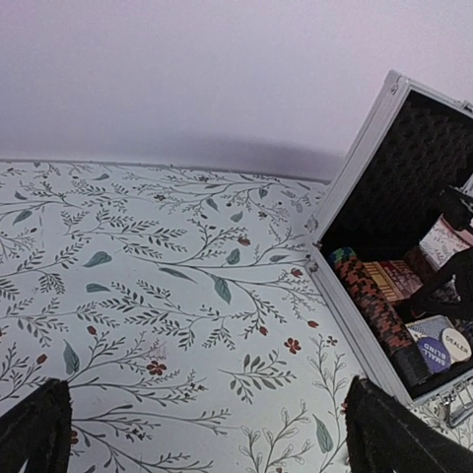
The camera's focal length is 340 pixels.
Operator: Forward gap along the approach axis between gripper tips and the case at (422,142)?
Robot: Approximately 0.247 m.
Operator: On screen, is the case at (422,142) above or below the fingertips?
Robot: Above.
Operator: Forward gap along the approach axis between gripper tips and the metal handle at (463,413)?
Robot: Approximately 0.075 m.
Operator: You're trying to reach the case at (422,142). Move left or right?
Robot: Right.
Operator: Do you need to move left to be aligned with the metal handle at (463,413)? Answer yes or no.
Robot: No.
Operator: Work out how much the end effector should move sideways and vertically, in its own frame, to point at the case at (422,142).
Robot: Right by 0.225 m, up by 0.045 m.
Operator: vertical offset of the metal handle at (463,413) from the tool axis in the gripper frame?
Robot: Down by 0.182 m.
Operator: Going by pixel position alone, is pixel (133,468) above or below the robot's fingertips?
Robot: Below.
